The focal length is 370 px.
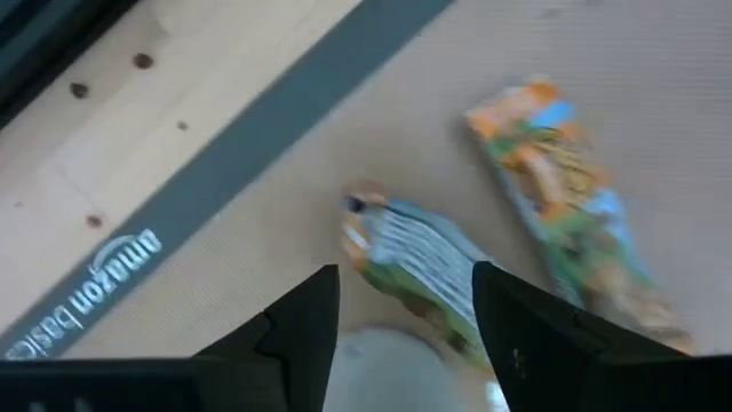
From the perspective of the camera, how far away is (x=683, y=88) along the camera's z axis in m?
0.159

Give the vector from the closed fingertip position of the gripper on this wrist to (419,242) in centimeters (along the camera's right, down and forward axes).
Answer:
(0.9, -0.7, 3.4)

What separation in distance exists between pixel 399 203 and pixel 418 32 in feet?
0.238

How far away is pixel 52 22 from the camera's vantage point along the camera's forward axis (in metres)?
0.138

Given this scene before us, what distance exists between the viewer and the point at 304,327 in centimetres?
6.9

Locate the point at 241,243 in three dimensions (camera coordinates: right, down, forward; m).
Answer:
(-0.056, 0.015, 0.162)

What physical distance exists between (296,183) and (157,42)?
3.20 inches

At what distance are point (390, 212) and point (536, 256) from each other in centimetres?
7.3

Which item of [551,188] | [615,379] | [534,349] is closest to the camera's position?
[615,379]

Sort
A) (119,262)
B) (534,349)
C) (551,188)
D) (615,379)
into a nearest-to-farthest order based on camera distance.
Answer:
(615,379), (534,349), (551,188), (119,262)

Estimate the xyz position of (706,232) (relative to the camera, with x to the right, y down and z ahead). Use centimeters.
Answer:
(15.3, 1.1, 16.6)

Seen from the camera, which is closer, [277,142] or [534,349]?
[534,349]

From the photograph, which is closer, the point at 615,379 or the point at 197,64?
the point at 615,379

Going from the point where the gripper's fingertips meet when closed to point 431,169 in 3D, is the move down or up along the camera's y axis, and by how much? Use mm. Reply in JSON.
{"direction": "up", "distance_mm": 36}

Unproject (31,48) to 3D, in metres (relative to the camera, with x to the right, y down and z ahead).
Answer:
(-0.129, -0.062, 0.140)

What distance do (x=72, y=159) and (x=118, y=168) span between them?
20 millimetres

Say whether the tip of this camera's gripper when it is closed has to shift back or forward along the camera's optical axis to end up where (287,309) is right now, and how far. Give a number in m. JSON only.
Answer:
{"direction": "back", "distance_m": 0.035}

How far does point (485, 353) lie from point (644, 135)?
118 mm

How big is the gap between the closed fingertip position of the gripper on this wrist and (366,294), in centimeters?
6.0

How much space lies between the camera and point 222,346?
0.200 feet

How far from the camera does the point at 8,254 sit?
0.523 feet

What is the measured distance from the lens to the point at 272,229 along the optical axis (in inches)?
6.35

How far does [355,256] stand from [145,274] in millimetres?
95

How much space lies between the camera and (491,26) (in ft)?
0.506

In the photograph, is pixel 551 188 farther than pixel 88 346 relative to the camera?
No

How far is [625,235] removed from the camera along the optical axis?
0.471 feet

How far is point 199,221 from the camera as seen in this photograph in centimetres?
16.0
